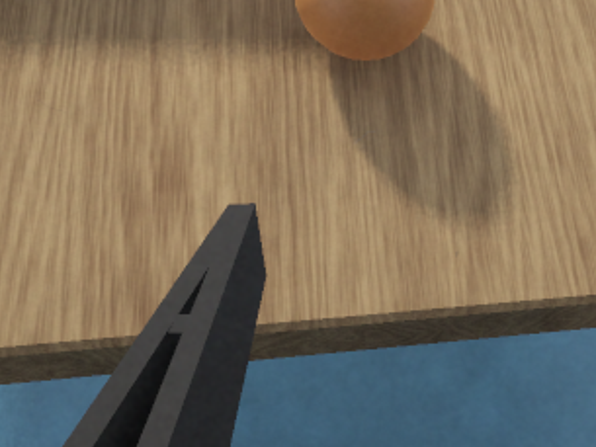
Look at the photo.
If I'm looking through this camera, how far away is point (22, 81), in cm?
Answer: Roughly 27.0 cm.
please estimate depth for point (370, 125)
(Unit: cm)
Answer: Roughly 26.0 cm.
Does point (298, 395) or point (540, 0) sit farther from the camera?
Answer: Point (298, 395).
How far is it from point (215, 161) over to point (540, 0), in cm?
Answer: Roughly 12.1 cm.
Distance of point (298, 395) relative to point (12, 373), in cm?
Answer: Roughly 75.6 cm.
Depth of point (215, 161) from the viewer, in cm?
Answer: Roughly 25.7 cm.
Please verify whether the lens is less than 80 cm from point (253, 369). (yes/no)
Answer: No.
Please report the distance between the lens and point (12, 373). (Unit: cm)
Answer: Roughly 25.4 cm.
